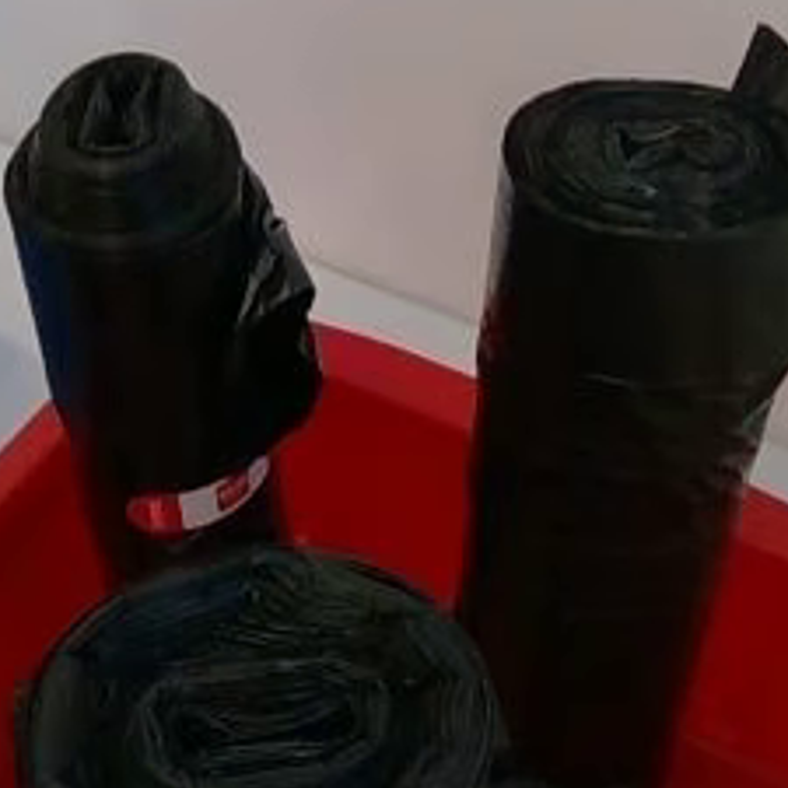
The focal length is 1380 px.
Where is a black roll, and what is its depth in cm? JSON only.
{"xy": [670, 215], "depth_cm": 18.1}
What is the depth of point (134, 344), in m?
0.215
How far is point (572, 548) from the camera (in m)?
0.222
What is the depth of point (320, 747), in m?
0.129
